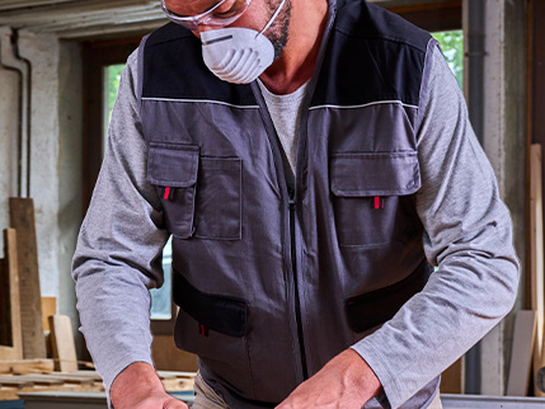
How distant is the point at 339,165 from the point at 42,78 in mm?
6641

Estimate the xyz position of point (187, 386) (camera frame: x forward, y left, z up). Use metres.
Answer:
(5.40, 0.37, -0.80)

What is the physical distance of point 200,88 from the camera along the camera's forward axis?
6.31ft

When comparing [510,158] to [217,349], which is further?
[510,158]

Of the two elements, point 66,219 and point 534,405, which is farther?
point 66,219

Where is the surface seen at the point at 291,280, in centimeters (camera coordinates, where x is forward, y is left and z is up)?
(189, -3, -12)

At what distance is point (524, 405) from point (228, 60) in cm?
193

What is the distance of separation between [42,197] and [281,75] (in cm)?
645

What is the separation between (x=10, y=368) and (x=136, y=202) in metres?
4.73

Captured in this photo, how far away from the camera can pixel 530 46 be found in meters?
6.75

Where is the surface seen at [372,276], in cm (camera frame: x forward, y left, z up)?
(191, -16, -11)

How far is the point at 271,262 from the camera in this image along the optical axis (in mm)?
1892

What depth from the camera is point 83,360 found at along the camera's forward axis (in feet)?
27.0

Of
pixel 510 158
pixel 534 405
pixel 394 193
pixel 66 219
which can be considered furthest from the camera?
pixel 66 219

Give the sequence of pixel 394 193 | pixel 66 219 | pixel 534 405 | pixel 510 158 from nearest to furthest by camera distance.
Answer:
pixel 394 193 → pixel 534 405 → pixel 510 158 → pixel 66 219

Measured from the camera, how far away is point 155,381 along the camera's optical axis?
1686 millimetres

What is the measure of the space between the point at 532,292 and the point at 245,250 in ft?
15.6

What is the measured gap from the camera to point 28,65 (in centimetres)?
811

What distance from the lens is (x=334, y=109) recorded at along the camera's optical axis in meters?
1.90

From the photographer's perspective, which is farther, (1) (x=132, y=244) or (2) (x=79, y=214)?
(2) (x=79, y=214)

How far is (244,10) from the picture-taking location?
1817mm

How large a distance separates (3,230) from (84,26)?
144 cm

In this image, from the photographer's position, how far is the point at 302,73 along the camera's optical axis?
6.45ft
